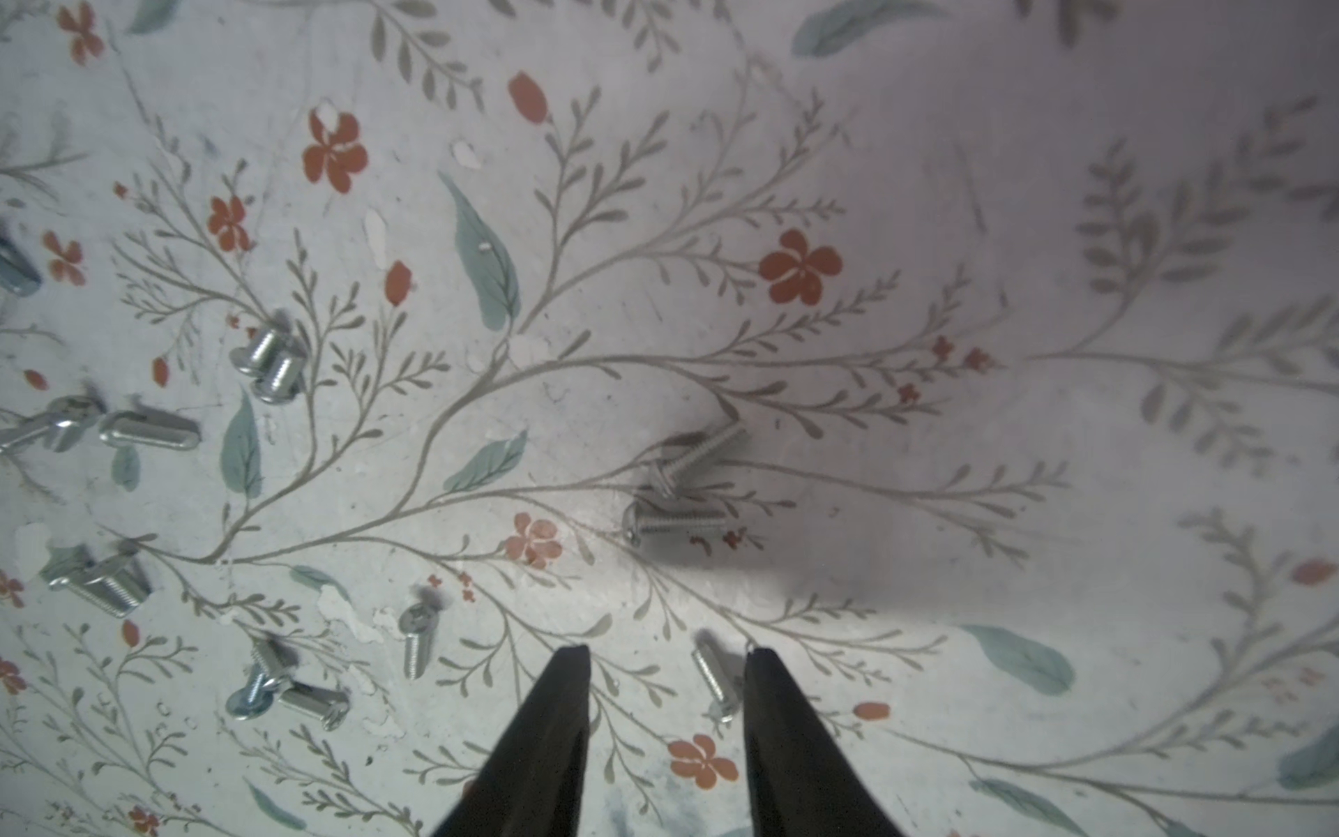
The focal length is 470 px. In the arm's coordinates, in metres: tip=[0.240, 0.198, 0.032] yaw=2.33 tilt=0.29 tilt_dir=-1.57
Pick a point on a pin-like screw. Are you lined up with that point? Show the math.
Pin-like screw: at (704, 655)
Spot straight below the gripper: (687, 598)
Error right in the picture ≈ 0.005 m
Error up in the picture ≈ -0.013 m
Picture right, in the arm's axes = (cos(yaw), sin(yaw)) = (cos(2.33), sin(2.33)) = (-0.688, 0.725)
Picture up, in the arm's axes = (-sin(yaw), cos(yaw)) = (-0.725, -0.688)
Move = error right * picture right + error up * picture up = 0.005 * (-0.688, 0.725) + (-0.013) * (-0.725, -0.688) = (0.006, 0.013) m
Goal = tip + move = (0.240, 0.198) + (0.006, 0.013) = (0.246, 0.211) m
Length of the move = sqrt(0.006^2 + 0.013^2) = 0.014 m
Lined up (within 0.02 m)? 0.014 < 0.02, so yes
